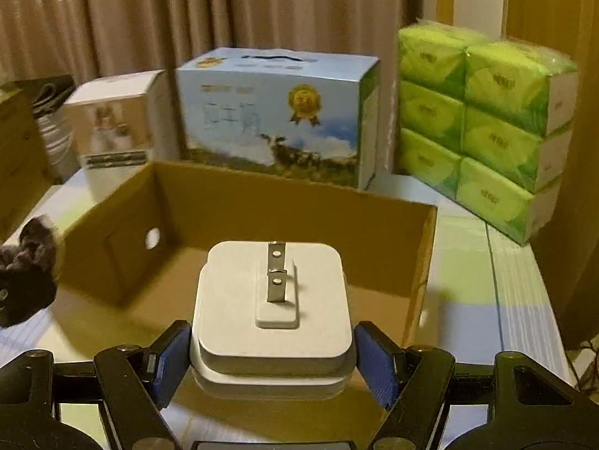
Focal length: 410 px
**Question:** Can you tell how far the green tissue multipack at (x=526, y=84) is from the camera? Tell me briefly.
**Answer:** About 386 mm.

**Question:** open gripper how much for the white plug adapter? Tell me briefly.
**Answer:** 48 mm, roughly.

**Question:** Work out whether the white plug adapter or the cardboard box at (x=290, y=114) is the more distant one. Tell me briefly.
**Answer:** The cardboard box lies farther out.

